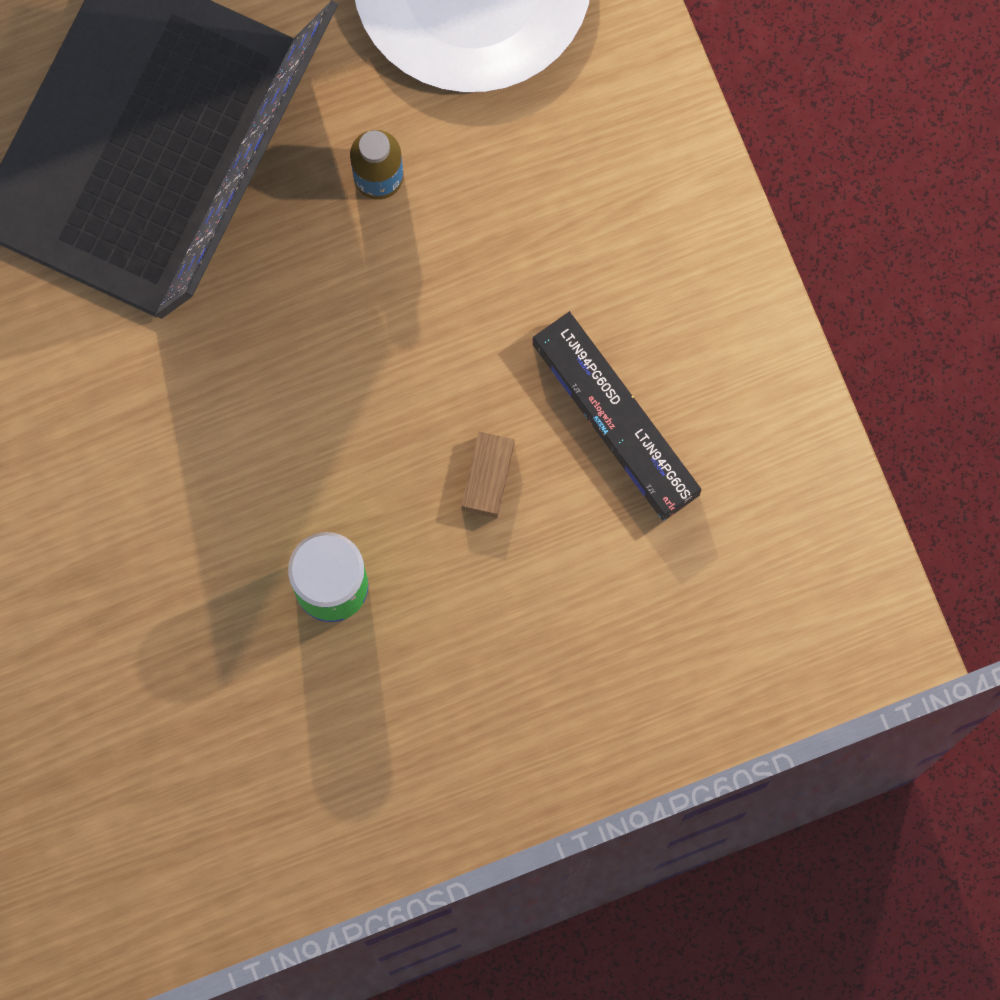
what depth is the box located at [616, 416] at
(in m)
3.49
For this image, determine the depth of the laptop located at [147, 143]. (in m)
3.57
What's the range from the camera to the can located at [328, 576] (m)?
3.39
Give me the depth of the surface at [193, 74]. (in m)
3.58
